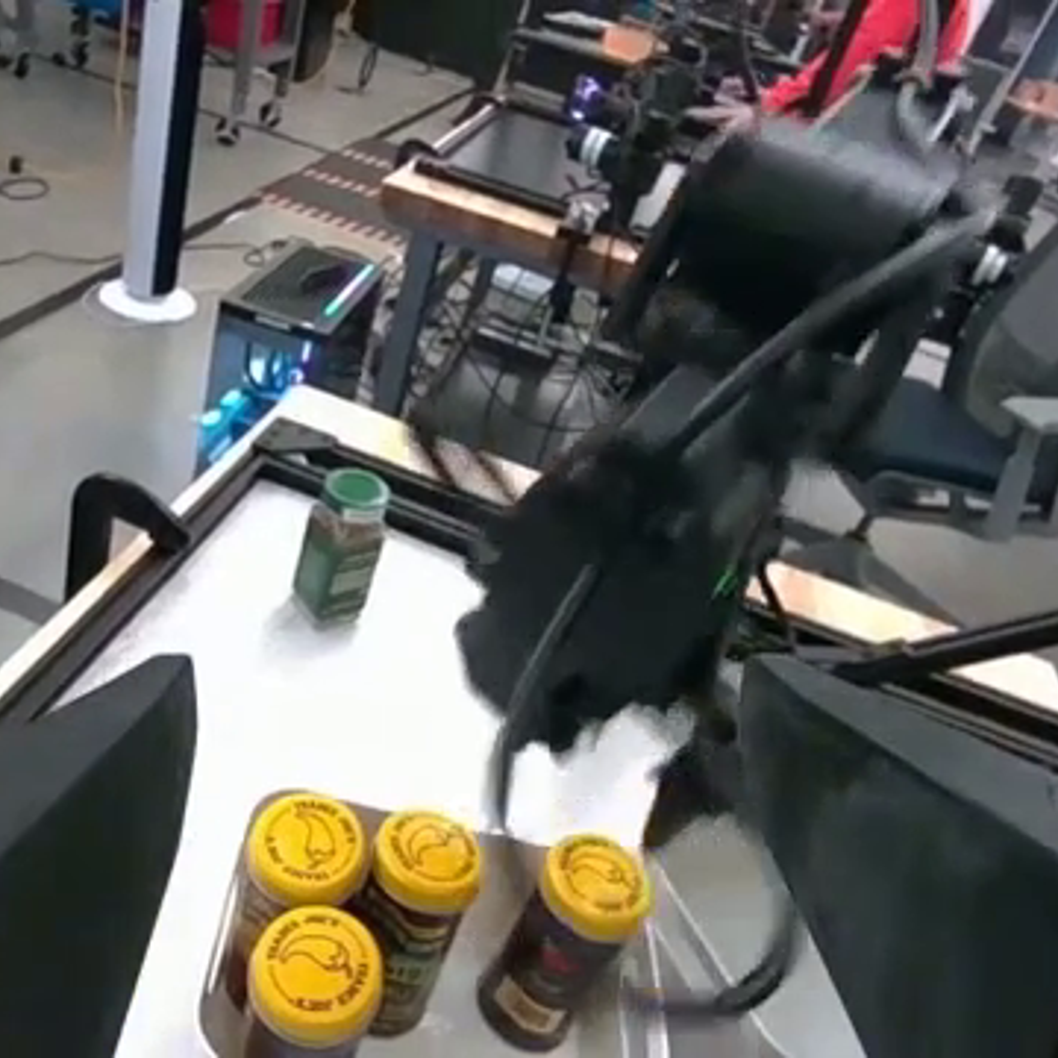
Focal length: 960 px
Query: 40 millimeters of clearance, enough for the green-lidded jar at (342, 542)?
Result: No
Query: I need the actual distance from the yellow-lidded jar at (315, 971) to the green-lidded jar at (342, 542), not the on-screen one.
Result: Around 329 millimeters.
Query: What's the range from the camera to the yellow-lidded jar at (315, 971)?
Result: Close to 352 millimeters.
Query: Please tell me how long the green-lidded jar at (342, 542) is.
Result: Roughly 116 millimeters at its longest.
